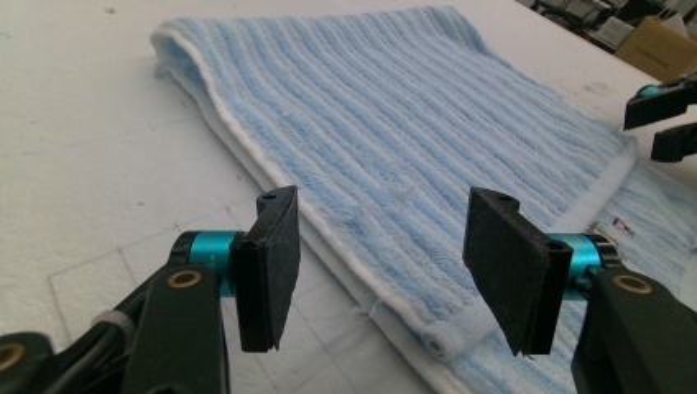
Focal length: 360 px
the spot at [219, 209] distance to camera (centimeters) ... 14.3
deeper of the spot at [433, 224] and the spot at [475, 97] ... spot at [475, 97]
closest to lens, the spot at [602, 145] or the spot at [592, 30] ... spot at [602, 145]
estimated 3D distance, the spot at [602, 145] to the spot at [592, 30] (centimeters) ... 343.6
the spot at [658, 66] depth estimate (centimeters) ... 240.3
